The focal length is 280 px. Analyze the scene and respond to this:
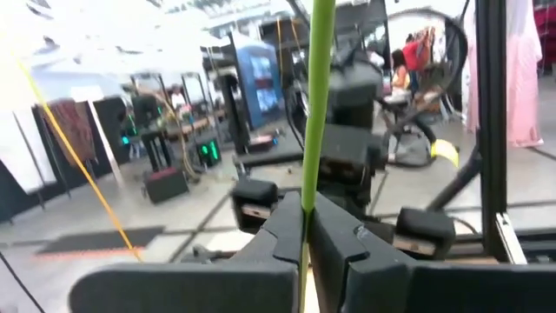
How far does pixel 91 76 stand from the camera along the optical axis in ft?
15.767

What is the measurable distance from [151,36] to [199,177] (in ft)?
8.082

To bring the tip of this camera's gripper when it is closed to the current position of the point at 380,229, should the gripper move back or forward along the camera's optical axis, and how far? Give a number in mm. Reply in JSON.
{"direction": "forward", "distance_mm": 104}

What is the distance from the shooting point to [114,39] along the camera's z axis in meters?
4.579

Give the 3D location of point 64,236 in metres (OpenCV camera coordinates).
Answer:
(-2.675, 0.950, 3.457)

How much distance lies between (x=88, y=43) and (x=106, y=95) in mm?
858

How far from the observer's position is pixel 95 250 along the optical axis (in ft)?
9.621

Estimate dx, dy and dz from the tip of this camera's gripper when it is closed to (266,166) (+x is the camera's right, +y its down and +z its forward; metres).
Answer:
(-0.075, 0.014, 1.214)

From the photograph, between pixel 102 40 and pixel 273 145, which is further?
pixel 102 40

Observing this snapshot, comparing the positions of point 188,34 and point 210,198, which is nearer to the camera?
point 210,198

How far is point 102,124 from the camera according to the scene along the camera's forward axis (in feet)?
16.518

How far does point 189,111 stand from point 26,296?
336.4 cm

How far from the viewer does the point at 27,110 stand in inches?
179.47

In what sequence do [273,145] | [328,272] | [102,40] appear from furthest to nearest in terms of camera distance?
[102,40]
[273,145]
[328,272]

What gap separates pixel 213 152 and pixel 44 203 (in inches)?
113.63

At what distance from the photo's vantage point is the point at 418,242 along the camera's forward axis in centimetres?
21.9

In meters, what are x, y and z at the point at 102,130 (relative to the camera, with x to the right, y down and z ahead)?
(-3.226, -0.518, 5.060)

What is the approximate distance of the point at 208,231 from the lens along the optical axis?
2.867m

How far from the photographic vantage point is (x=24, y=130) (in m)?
4.477

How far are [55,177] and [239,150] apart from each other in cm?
503.8

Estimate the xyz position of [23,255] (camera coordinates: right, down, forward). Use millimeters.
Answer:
(-2929, 1089, 3177)

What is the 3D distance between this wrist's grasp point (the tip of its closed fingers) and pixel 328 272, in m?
0.035

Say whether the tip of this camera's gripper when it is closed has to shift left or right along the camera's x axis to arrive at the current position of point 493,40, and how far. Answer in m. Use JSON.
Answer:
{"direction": "right", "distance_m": 0.370}

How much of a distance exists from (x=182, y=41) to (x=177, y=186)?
2.487 meters

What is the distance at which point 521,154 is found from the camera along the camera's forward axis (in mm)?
3049

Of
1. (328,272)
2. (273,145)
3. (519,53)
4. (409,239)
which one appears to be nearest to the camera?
(328,272)

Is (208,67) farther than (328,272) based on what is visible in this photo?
Yes
